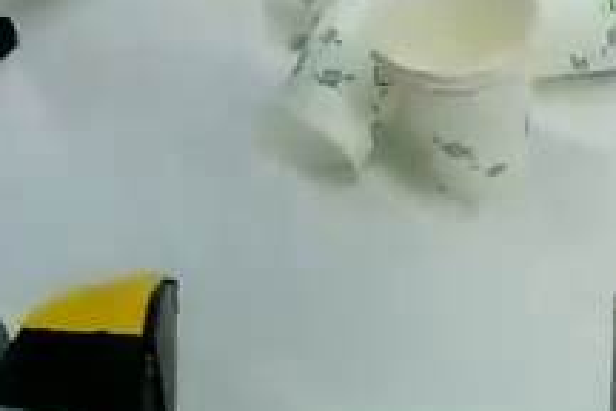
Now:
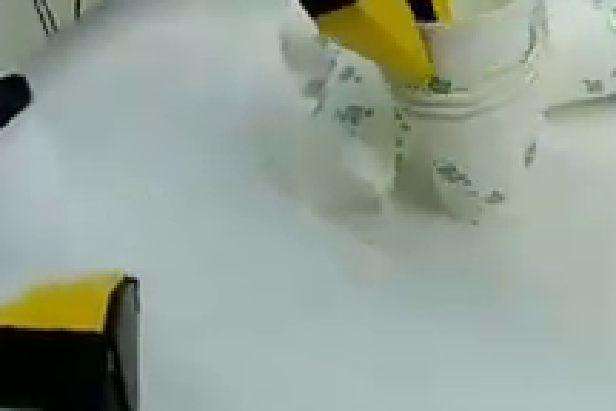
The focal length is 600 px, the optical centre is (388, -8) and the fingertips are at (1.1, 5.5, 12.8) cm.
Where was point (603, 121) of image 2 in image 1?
[587, 98]
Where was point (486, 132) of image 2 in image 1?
[469, 110]
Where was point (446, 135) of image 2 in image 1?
[429, 109]
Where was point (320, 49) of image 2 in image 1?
[304, 6]
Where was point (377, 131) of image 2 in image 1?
[355, 96]
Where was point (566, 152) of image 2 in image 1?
[548, 128]
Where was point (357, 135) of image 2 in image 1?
[335, 99]
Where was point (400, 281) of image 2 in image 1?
[377, 250]
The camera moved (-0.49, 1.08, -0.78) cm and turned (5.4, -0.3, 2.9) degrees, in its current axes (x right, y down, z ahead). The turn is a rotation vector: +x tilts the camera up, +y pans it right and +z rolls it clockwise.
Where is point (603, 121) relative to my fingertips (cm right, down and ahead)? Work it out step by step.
In image 1: (587, 98)
Lens distortion: too large to triangulate
Estimated depth ≈ 33.5 cm
Right of the camera ≈ 12.7 cm
Down from the camera ≈ 7.7 cm
From the fingertips = (right, down, depth) - fingertips = (12.7, 7.7, 33.5) - (1.1, 5.5, 12.8) = (11.6, 2.2, 20.7) cm
Would the fingertips close on that exact spot? no
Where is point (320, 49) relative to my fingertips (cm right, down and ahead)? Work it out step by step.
In image 1: (304, 6)
Lens distortion: small
With the camera's turn undone = (304, 6) rotated by (-5.4, 0.3, -2.9) degrees = (309, 67)
Disparity in y = 67 - 49 = 18 px
Pixels from centre = 67 - (-8) = 75 px
Depth = (focal length × move down - pixels from centre × move ahead) / disparity = (600 × 1.08 - 75 × (-0.78)) / 18 = (648 - (-58.5)) / 18 = 706.5 / 18 = 39.2 cm
Right of the camera = (x - centre x) × depth / focal length = (320 - 388) × 39.2 / 600 = -4.4 cm
Down from the camera = (y - centre y) × depth / focal length = (49 - (-8)) × 39.2 / 600 = 3.7 cm
From the fingertips = (right, down, depth) - fingertips = (-4.4, 3.7, 39.2) - (1.1, 5.5, 12.8) = (-5.5, -1.8, 26.4) cm
Would the fingertips close on that exact spot? no
